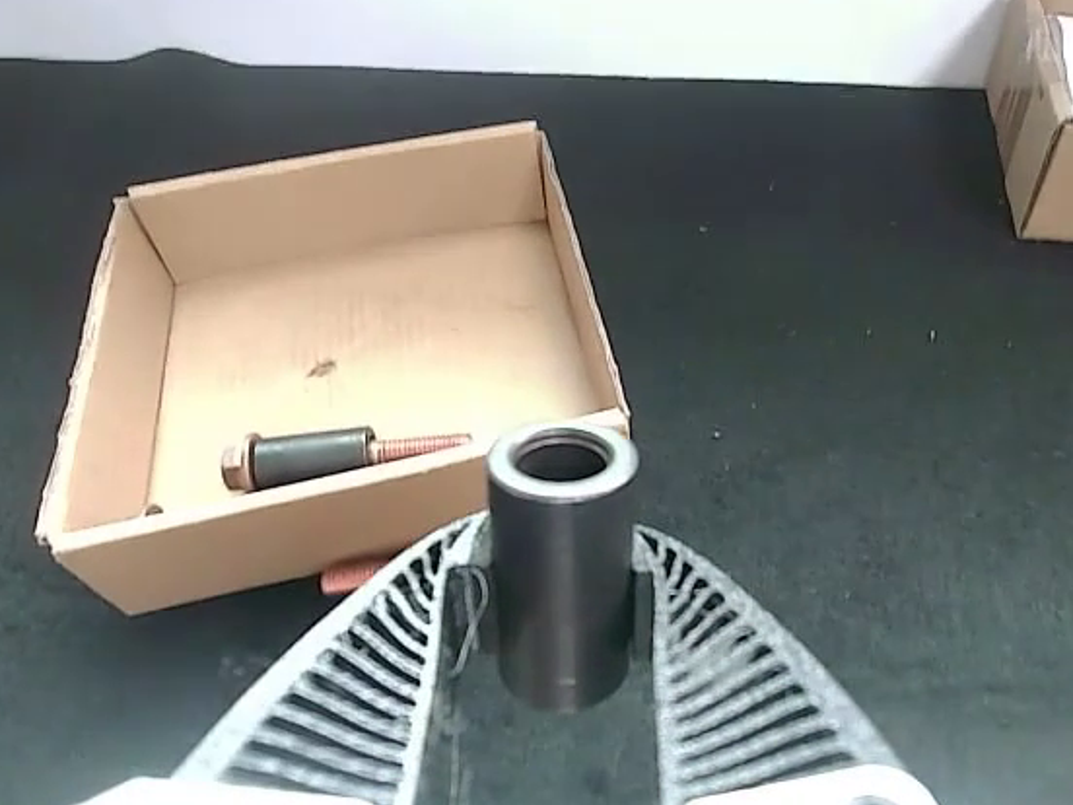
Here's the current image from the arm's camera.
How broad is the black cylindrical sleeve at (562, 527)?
About 1.8 cm.
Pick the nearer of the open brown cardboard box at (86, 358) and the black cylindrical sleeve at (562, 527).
The black cylindrical sleeve.
